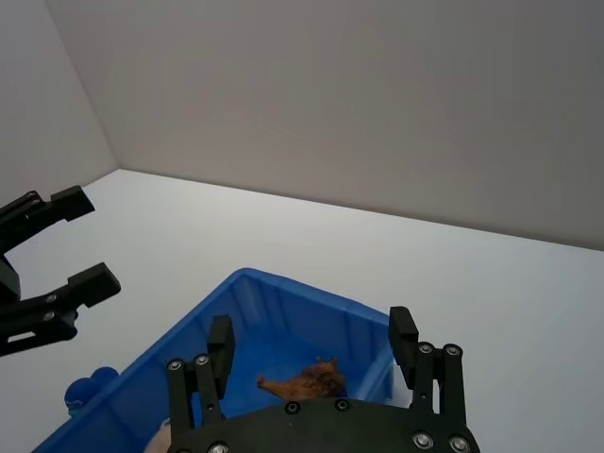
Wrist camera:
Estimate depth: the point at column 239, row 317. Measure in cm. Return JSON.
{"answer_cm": 37.9}
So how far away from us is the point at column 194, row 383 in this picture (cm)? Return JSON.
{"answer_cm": 14.7}
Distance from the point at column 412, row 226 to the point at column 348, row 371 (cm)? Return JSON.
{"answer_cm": 24.3}
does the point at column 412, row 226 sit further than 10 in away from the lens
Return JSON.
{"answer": true}
